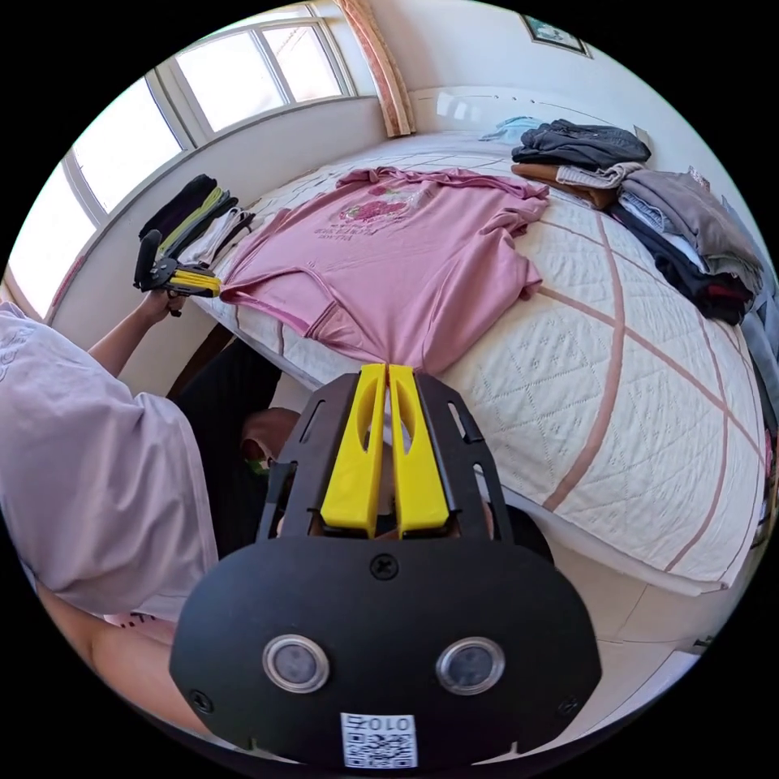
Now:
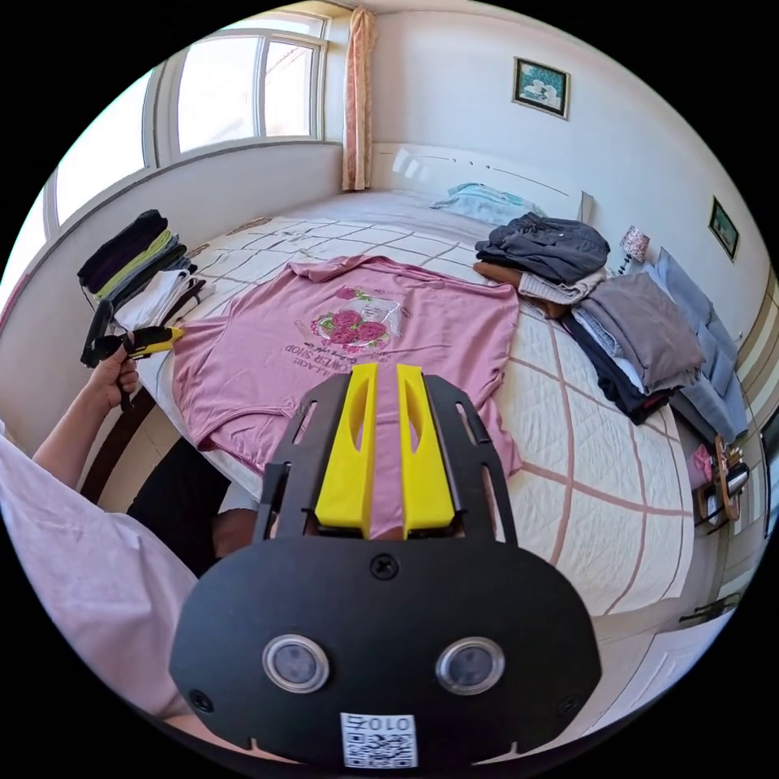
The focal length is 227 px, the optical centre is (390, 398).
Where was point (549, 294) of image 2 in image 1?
[588, 180]
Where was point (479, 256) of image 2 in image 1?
[515, 159]
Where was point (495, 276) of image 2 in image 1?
[533, 174]
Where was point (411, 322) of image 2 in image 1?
[432, 200]
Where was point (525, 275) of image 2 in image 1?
[562, 167]
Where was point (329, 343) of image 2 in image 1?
[351, 221]
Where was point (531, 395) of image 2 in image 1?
[563, 245]
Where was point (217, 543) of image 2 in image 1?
[248, 430]
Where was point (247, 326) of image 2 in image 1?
[287, 229]
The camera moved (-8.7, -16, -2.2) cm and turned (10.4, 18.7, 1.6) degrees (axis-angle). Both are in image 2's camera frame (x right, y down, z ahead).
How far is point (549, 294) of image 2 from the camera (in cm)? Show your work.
In image 1: (588, 180)
Lens distortion: too large to triangulate
Depth by eye ~ 44.3 cm
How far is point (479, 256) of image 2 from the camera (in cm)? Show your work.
In image 1: (515, 159)
Lens distortion: too large to triangulate
Depth by eye ~ 57.3 cm
